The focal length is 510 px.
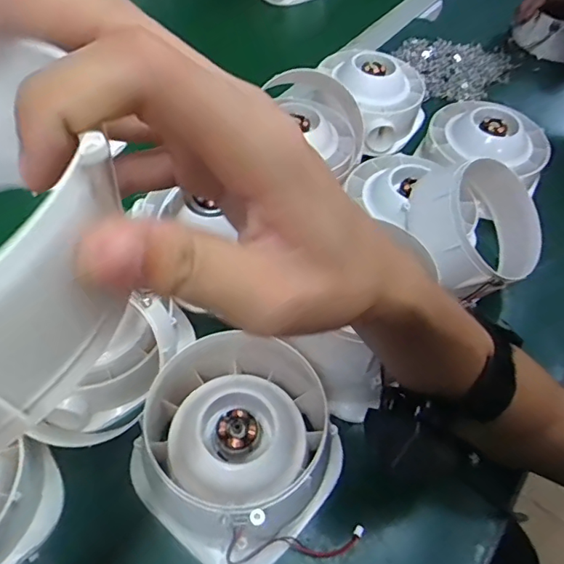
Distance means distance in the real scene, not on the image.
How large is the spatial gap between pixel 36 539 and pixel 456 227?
38.9cm

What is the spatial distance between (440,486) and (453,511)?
1.9 cm

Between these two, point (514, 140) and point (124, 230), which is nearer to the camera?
point (124, 230)

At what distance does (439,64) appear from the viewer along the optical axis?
2.309 feet

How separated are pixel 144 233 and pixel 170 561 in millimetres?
310

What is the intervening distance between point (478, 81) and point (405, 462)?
0.539m

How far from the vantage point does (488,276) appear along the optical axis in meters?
0.429

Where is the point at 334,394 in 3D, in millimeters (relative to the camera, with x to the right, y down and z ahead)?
(43, 93, 422)

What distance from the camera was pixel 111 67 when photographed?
108 mm

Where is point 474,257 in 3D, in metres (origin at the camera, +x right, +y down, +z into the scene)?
(0.159, -0.020, 0.423)

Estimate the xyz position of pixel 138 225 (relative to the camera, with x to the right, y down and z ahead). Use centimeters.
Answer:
(-3.3, -1.3, 11.8)

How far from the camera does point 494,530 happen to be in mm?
365

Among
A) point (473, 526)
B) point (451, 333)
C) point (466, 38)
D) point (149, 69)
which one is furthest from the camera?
point (466, 38)

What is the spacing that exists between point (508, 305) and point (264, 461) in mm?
317

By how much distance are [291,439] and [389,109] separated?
1.308 feet

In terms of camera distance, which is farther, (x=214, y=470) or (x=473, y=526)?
(x=473, y=526)

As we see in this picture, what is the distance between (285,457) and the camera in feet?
1.119

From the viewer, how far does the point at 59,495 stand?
36.6cm

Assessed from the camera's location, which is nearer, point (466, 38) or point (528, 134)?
point (528, 134)

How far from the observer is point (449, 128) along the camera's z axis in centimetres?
56.8

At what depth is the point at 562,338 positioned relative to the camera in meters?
0.514

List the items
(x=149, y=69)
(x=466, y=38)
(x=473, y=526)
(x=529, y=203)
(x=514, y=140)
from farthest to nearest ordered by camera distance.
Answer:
(x=466, y=38)
(x=514, y=140)
(x=529, y=203)
(x=473, y=526)
(x=149, y=69)

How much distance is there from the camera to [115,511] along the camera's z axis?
361 millimetres
